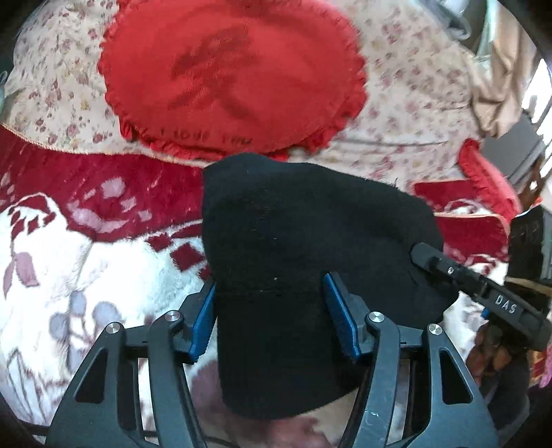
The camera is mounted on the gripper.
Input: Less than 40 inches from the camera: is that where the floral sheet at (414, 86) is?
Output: Yes.
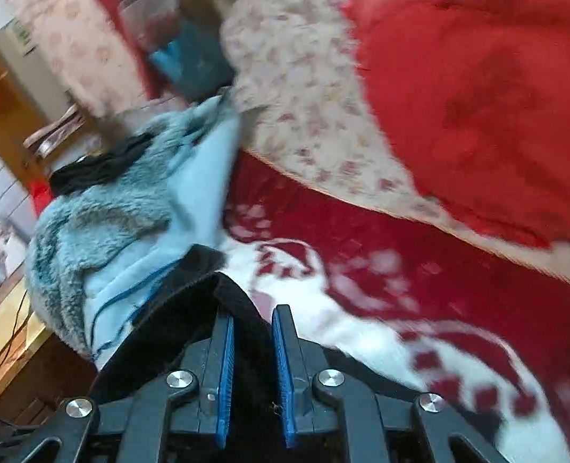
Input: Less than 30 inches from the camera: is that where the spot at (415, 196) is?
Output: Yes.
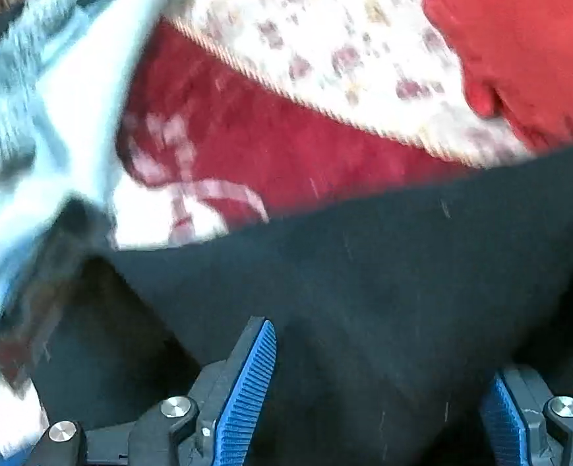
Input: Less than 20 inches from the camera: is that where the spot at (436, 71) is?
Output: Yes.
